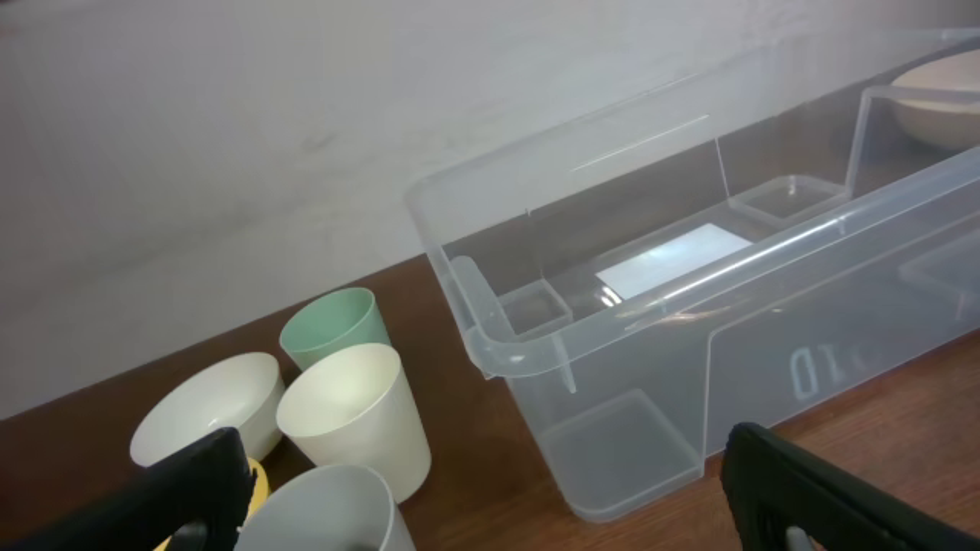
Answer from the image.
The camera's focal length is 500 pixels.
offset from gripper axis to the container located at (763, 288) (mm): 116 right, then 24 down
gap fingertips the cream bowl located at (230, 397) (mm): 423
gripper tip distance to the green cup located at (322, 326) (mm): 333
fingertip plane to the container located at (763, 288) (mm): 116
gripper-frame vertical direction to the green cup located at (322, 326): down
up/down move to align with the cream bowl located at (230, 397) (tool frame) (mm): 218 down
